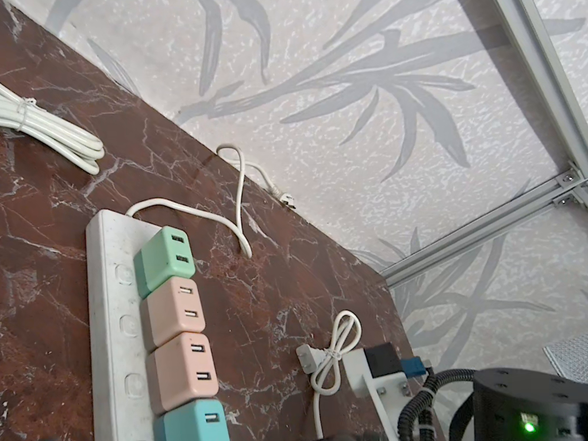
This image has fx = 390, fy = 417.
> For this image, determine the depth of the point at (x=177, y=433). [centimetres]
23.3
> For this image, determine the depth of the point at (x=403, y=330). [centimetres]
84.1
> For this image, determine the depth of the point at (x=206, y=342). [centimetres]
26.7
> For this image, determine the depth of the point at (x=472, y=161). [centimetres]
79.1
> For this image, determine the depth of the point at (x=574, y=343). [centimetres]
64.4
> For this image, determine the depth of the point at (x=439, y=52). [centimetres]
62.7
